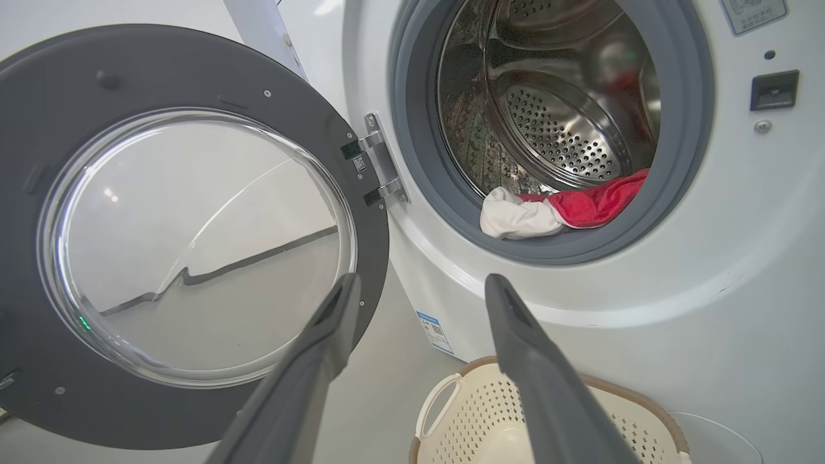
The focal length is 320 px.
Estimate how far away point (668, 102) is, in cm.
21.5
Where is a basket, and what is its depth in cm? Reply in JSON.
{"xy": [477, 434], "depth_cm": 46.8}
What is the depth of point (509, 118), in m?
0.631
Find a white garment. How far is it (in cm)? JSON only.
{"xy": [514, 218], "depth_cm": 40.3}
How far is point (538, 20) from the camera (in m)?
0.490
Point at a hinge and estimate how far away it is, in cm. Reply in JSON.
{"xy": [356, 149], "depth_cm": 43.7}
